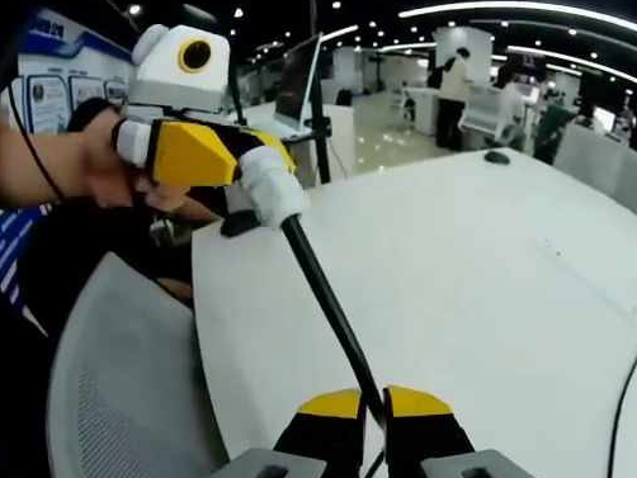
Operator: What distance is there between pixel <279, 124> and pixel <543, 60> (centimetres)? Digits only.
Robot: 351.7
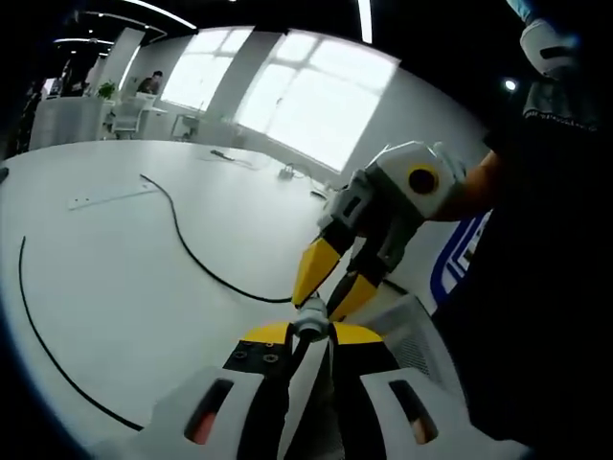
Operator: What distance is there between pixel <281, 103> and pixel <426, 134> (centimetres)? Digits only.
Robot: 190.6
